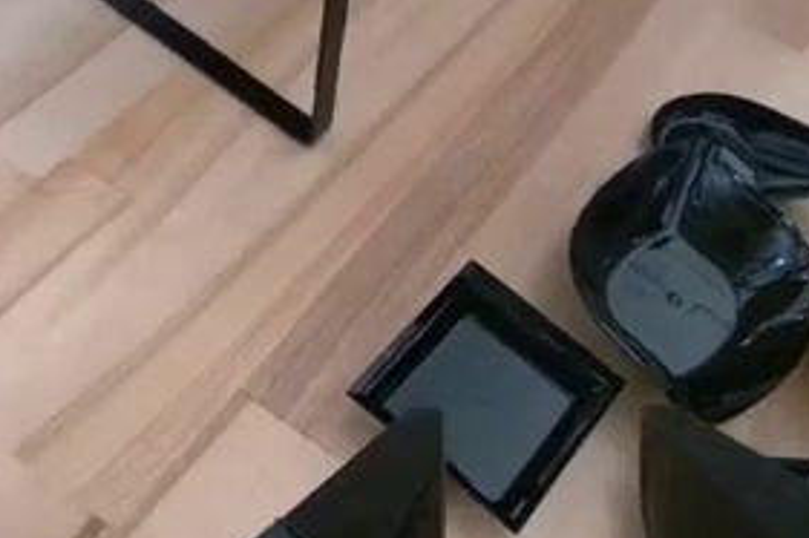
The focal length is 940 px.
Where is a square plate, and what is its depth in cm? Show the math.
Position in the image: (487, 389)
Edge pixels: (410, 325), (569, 457)
Span in the image = sqrt((569 - 410)^2 + (457 - 325)^2) = 207 px
Physical span: about 6.2 cm
Depth = focal length * physical span / span in the image = 940 * 6.2 / 207 = 28.2 cm
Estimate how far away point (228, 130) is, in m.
0.315
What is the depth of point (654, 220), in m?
0.314
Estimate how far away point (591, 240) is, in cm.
30.4
